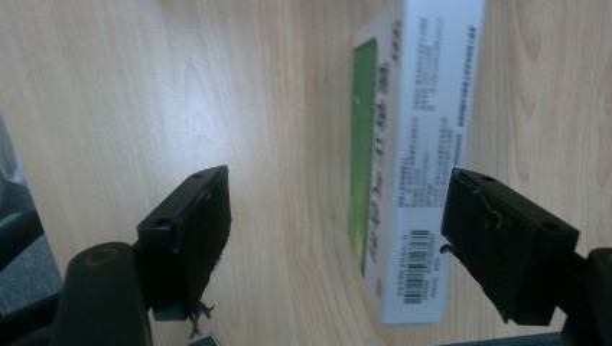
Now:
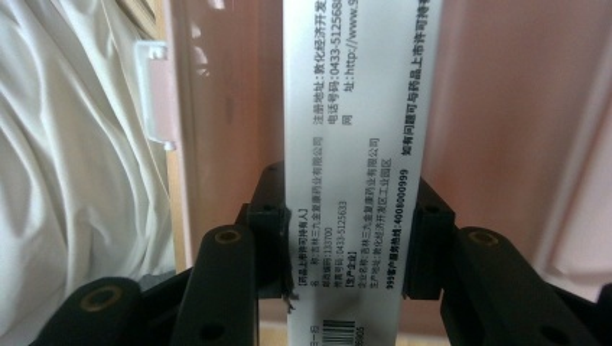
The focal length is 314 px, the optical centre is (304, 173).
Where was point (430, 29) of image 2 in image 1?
moved
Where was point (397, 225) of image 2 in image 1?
moved
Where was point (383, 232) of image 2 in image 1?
moved
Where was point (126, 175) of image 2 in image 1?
out of view
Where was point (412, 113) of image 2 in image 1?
moved
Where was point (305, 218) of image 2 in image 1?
moved
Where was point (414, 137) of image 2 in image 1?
moved
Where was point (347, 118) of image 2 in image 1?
moved
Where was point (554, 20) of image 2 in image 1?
out of view
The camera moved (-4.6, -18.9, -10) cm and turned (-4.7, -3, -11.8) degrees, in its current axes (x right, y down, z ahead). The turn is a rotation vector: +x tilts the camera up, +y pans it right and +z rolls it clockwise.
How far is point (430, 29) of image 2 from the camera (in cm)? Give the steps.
Same point in image 1: it moved, so can't triangulate
Depth by eye ≈ 6.0 cm
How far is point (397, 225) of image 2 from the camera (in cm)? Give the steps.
Same point in image 1: it moved, so can't triangulate
Depth by eye ≈ 7.5 cm
